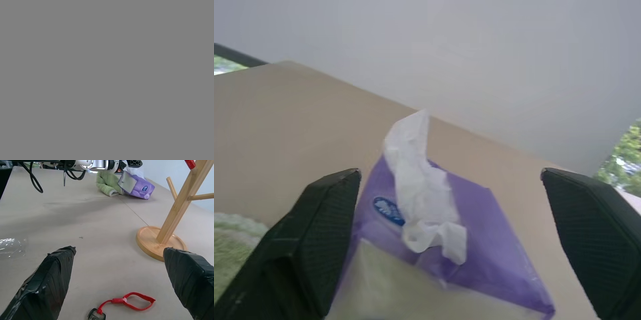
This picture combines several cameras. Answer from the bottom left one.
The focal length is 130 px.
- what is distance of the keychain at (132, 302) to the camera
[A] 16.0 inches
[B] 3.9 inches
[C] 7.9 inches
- [C]
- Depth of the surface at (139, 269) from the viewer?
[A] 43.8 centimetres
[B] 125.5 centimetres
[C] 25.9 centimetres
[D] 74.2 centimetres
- [C]
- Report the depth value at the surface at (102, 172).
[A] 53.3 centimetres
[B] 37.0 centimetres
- [A]
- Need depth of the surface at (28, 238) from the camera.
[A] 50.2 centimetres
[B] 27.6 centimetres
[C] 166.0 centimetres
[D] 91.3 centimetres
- [B]
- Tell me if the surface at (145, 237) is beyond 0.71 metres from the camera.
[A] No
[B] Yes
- [A]
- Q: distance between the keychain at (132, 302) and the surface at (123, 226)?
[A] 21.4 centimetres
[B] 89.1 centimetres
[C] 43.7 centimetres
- [A]
